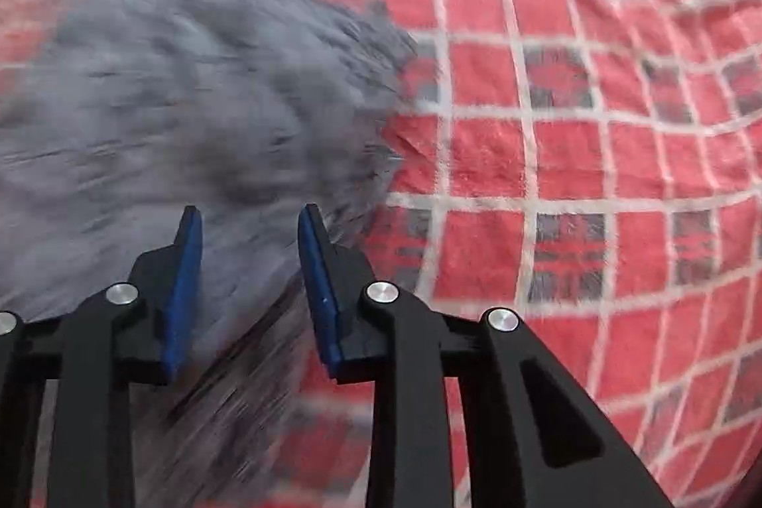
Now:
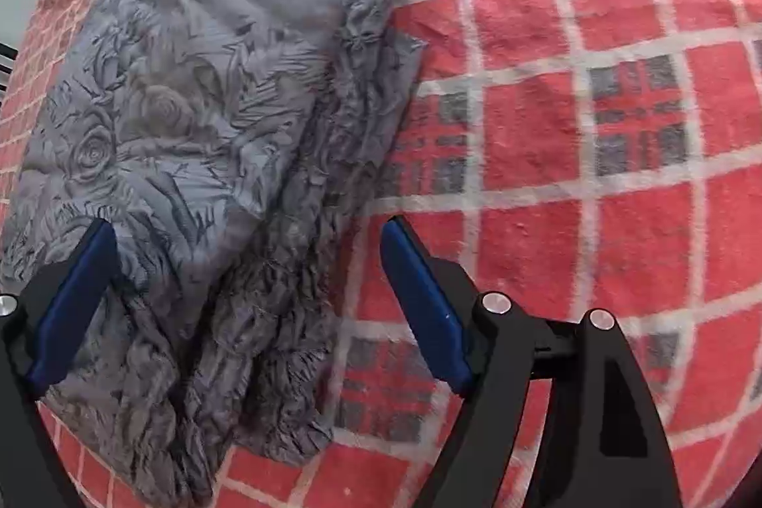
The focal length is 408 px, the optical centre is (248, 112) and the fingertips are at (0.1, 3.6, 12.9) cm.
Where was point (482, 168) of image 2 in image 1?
[433, 281]
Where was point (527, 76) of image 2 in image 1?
[486, 209]
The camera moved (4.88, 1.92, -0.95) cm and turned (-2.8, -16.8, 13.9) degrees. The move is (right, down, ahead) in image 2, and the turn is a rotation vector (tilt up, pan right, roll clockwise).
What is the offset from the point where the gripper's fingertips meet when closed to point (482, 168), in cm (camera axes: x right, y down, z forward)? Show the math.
In image 1: (433, 281)
Lens distortion: too large to triangulate
Estimated depth ≈ 13.5 cm
Right of the camera ≈ 8.8 cm
Down from the camera ≈ 2.1 cm
Offset = (right, down, depth) − fingertips = (8.8, 2.1, 13.5) − (0.1, 3.6, 12.9) = (8.7, -1.5, 0.6) cm
Between the fingers? no
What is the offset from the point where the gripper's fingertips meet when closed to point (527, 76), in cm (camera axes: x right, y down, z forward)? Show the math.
In image 1: (486, 209)
Lens distortion: noticeable, but triangulation still works here
Corrected for the turn = (486, 209) rotated by (2.8, 16.8, -13.9) degrees = (703, 119)
Disparity in x = 703 − 527 = 176 px
Pixels from centre = 703 − 248 = 455 px
Depth = (focal length × move right − pixels from centre × move ahead) / disparity = (408 × 4.88 − 455 × (-0.95)) / 176 = (1991.04 − (-432.25)) / 176 = 2423.29 / 176 = 13.8 cm
Right of the camera ≈ 11.4 cm
Down from the camera ≈ -1.5 cm
Offset = (right, down, depth) − fingertips = (11.4, -1.5, 13.8) − (0.1, 3.6, 12.9) = (11.3, -5.1, 0.9) cm
Between the fingers? no
